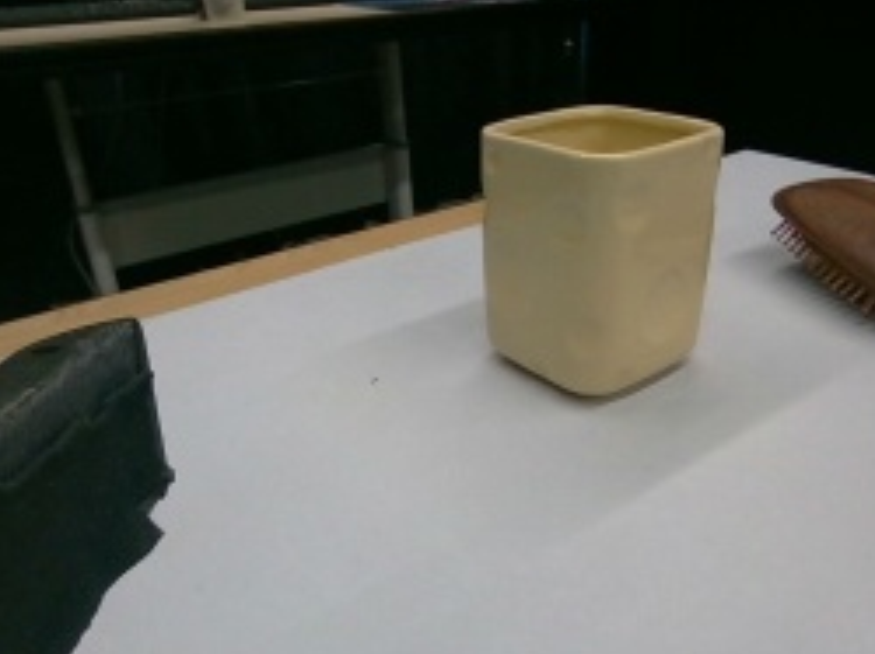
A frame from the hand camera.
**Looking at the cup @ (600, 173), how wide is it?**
0.098 meters

